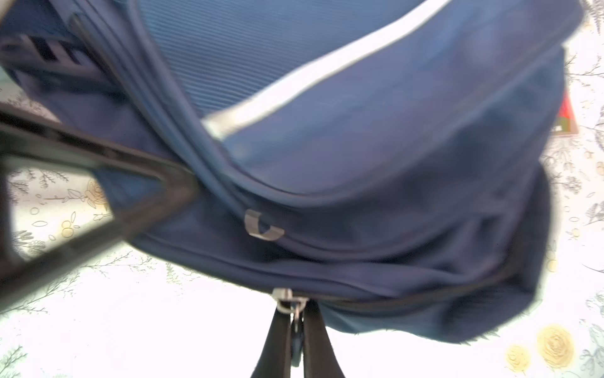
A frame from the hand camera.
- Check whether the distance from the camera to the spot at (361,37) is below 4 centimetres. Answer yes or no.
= no
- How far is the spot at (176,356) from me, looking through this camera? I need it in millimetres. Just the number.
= 170
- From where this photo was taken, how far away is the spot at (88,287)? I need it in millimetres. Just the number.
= 172
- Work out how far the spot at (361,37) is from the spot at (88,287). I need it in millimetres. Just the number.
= 254
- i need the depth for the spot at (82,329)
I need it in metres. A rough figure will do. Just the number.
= 0.17
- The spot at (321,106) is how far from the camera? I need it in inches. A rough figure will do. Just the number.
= 3
